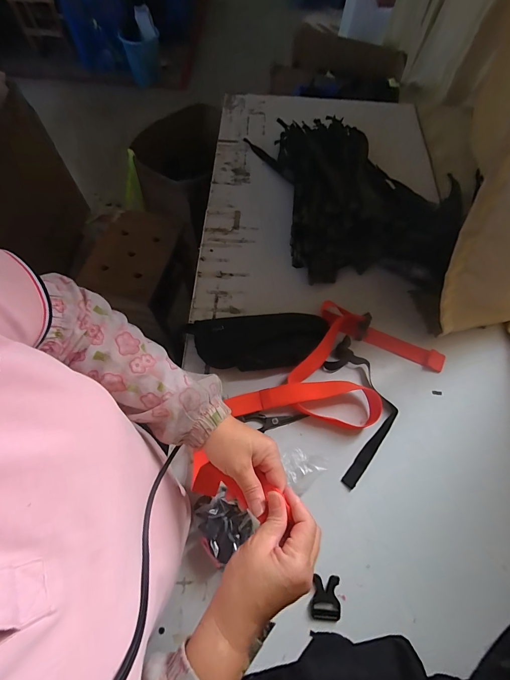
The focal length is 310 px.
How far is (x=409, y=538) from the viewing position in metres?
0.527

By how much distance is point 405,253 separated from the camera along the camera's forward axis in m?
0.708

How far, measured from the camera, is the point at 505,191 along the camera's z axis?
0.412 m

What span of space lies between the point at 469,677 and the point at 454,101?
1.487 metres

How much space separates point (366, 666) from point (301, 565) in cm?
34.2

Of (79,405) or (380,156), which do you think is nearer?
(79,405)

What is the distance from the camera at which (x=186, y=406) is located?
1.092 ft

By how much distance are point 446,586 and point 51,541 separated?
0.594 meters

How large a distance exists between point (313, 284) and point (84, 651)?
665mm

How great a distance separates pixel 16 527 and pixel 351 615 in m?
0.524

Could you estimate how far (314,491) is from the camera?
543 millimetres

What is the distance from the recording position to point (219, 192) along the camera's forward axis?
2.806 ft

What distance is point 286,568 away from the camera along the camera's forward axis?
0.272 metres

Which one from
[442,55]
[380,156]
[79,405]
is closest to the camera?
[79,405]

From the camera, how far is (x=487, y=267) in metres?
0.513

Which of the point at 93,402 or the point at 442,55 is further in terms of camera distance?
the point at 442,55

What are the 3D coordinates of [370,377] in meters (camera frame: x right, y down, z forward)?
(0.238, 0.078, 0.638)

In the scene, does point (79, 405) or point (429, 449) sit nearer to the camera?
point (79, 405)

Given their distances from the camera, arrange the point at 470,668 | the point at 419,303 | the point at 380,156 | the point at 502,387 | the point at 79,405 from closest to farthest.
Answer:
1. the point at 79,405
2. the point at 470,668
3. the point at 502,387
4. the point at 419,303
5. the point at 380,156

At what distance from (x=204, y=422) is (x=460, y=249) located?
482 mm

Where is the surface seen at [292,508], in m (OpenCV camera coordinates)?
(0.039, 0.174, 0.318)

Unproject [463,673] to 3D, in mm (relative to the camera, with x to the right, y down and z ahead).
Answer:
(301, 481, 444)

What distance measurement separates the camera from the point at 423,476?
1.861ft
